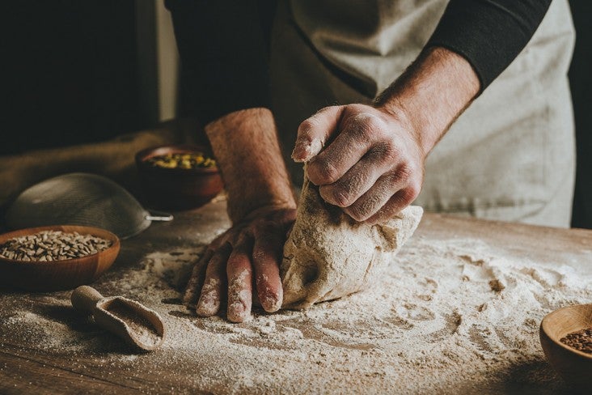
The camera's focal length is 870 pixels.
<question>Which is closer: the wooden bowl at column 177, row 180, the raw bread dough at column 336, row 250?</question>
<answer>raw bread dough</answer>
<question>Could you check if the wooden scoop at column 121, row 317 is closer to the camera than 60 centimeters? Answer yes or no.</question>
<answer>no</answer>
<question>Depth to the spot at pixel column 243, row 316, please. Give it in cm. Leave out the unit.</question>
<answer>80.9</answer>
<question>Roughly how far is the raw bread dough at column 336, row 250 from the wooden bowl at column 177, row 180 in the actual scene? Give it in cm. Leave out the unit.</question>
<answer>34.1</answer>
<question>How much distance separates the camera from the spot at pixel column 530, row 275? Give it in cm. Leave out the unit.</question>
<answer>91.4</answer>
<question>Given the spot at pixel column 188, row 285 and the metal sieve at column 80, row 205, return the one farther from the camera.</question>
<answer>metal sieve at column 80, row 205</answer>
